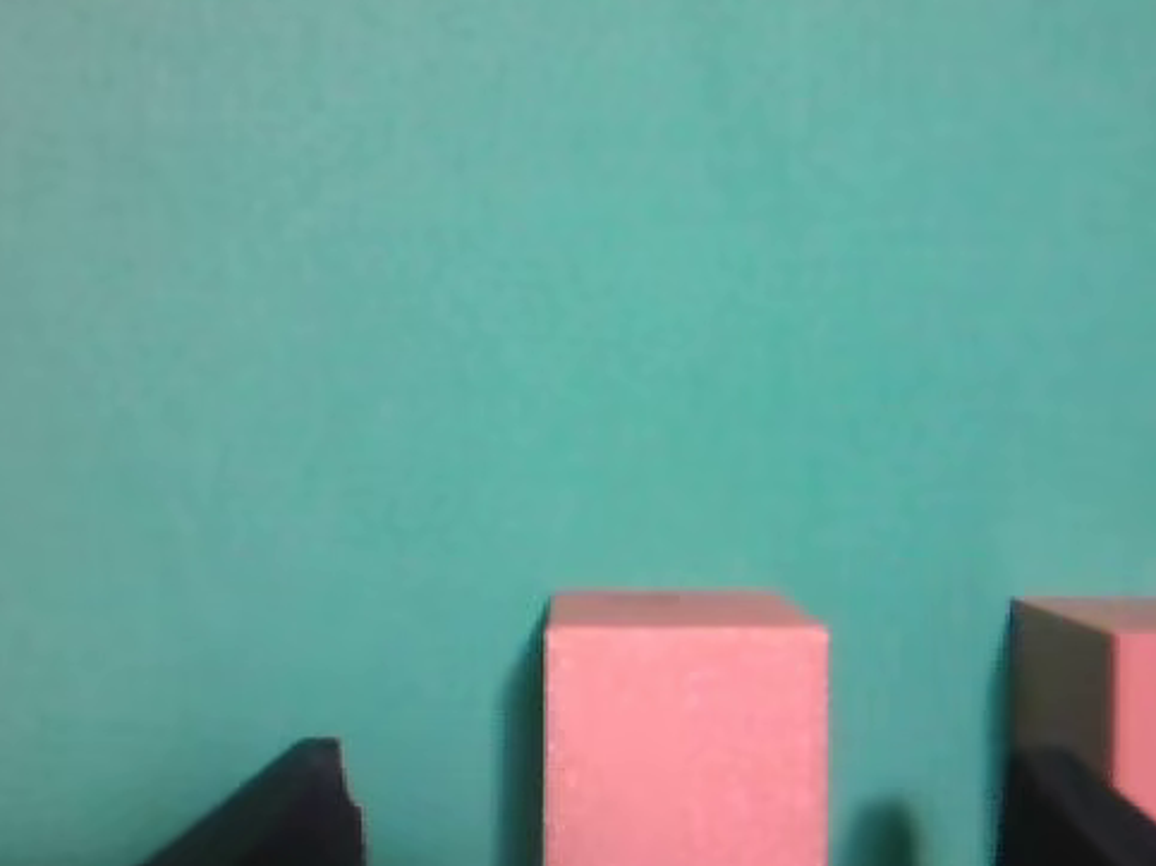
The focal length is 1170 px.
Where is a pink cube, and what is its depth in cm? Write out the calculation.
Pixel: (688, 697)
Opposite edges: (546, 754), (826, 754)
Span in pixels = 826 - 546 = 280 px
True span ≈ 3.0 cm
Depth = focal length × true span / span in pixels = 1170 × 3.0 / 280 = 12.5 cm
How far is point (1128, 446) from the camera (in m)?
0.16
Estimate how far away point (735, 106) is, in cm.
15.9
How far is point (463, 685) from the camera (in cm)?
15.3
